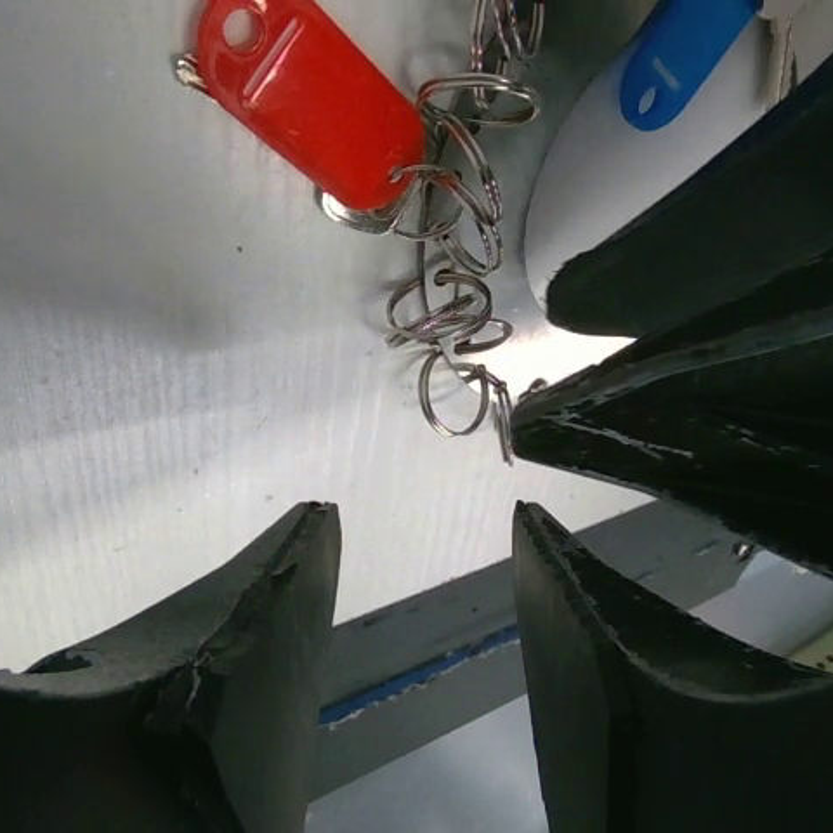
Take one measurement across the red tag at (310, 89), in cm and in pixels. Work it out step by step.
Actual size: about 2.2 cm
Opposite edges: (266, 141), (352, 43)
Size in the image = sqrt((352 - 266)^2 + (141 - 43)^2) = 130 px
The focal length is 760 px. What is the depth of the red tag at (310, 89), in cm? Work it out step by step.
Distance = focal length * actual size / size in the image = 760 * 2.2 / 130 = 12.9 cm
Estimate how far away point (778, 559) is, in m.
0.493
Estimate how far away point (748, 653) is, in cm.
7.4
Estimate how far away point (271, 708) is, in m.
0.092
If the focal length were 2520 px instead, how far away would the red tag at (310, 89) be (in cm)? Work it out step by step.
Distance = focal length * actual size / size in the image = 2520 * 2.2 / 130 = 42.6 cm
